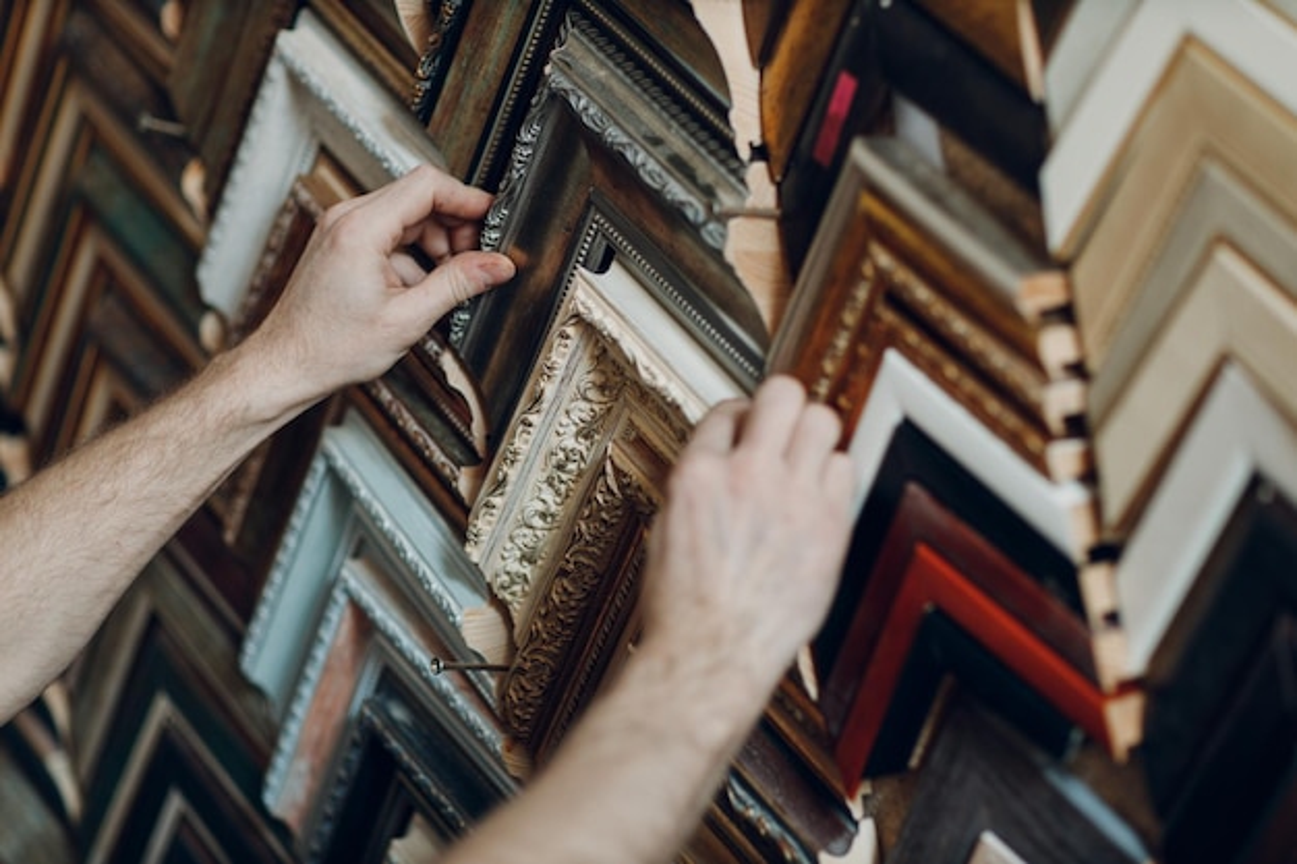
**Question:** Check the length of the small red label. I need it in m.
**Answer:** about 0.041 meters

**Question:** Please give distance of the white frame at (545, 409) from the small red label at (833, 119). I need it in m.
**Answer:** about 0.228 meters

